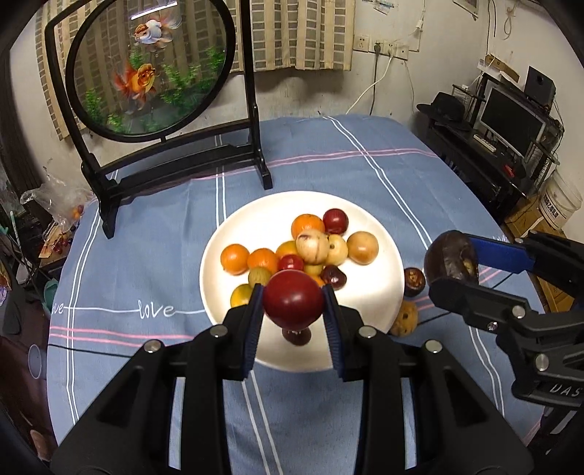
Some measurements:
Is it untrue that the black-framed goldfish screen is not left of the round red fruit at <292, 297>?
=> yes
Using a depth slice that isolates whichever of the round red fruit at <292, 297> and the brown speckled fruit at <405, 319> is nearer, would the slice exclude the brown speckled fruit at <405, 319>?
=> yes
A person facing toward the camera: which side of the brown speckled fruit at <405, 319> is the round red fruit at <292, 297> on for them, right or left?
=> right
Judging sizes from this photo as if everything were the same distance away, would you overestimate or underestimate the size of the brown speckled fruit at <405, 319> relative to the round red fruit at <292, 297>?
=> underestimate
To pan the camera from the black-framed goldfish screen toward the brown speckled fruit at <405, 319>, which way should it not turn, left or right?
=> left
